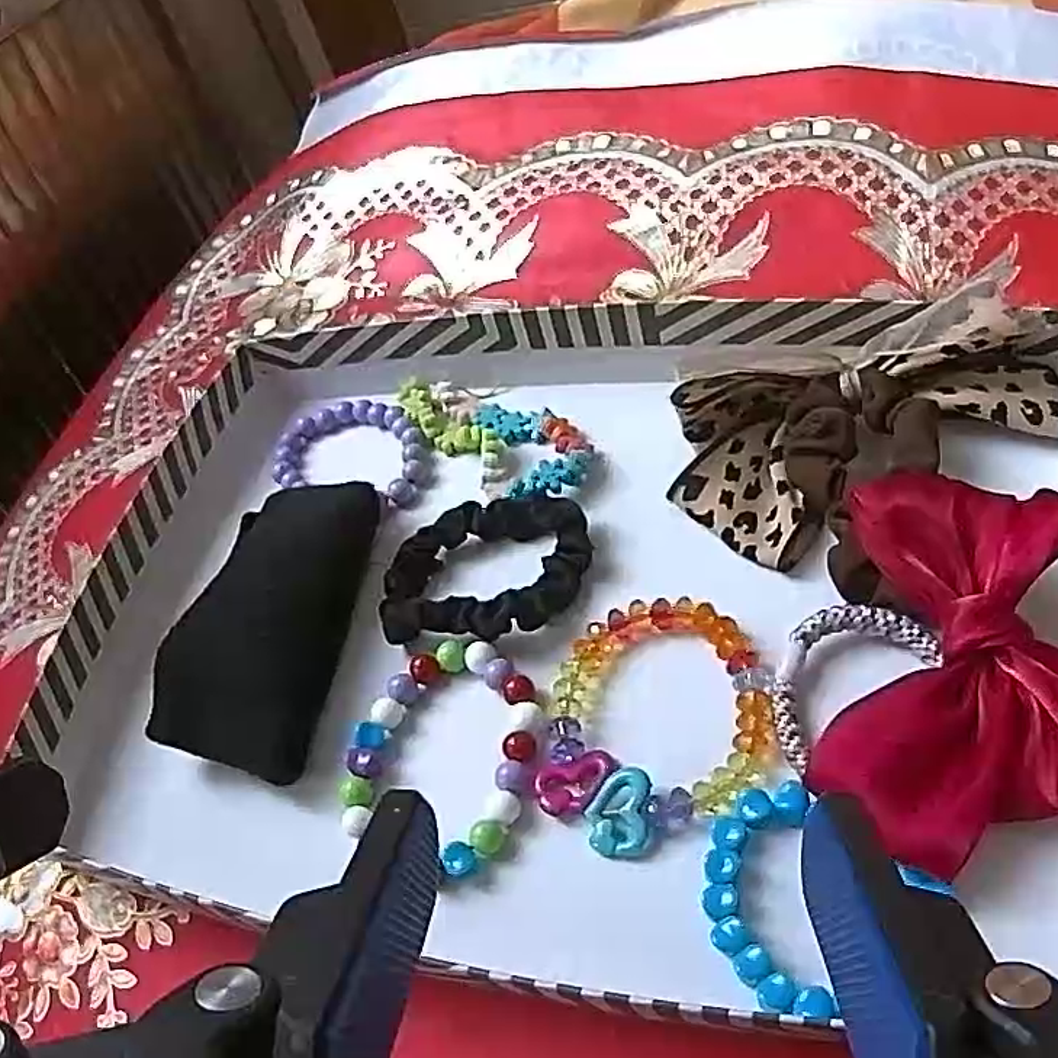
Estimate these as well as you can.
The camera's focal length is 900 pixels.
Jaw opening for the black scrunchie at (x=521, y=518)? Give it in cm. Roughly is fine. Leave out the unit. 7
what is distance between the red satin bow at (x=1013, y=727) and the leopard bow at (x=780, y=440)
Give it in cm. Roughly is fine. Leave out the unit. 13
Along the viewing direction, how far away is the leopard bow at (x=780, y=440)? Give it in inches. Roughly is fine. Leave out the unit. 11
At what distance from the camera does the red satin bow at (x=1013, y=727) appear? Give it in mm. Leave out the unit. 197
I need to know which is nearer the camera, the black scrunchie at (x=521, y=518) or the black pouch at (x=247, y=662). black pouch
